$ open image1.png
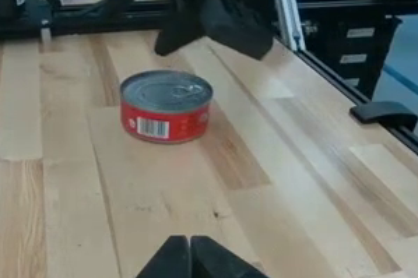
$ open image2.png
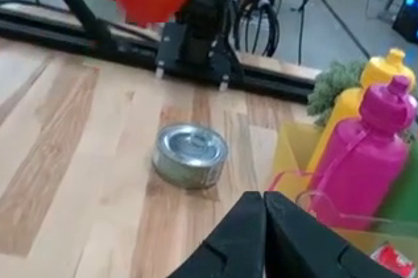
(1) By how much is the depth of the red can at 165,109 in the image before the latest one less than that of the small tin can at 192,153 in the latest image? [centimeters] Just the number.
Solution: 10.4
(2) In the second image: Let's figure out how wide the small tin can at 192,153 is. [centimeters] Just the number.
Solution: 8.1
